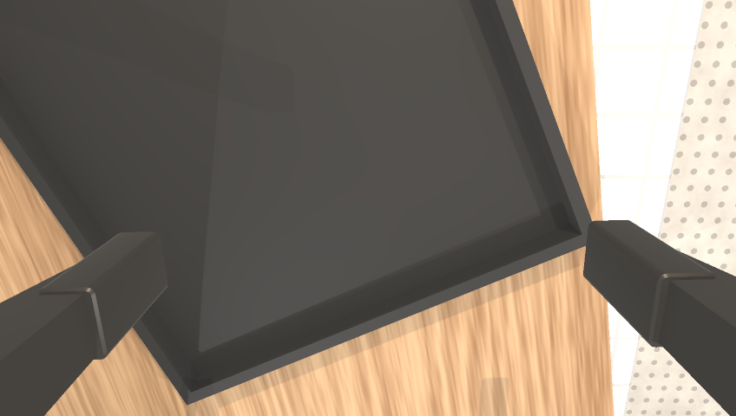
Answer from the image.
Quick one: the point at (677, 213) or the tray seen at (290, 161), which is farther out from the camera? the point at (677, 213)
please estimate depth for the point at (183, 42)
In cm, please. 18.9 cm
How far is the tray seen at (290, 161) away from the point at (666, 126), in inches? 5.9 in
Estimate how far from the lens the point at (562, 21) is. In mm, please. 186 mm
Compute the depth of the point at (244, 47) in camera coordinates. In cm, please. 18.9 cm
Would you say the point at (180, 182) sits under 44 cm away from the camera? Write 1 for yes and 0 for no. 1
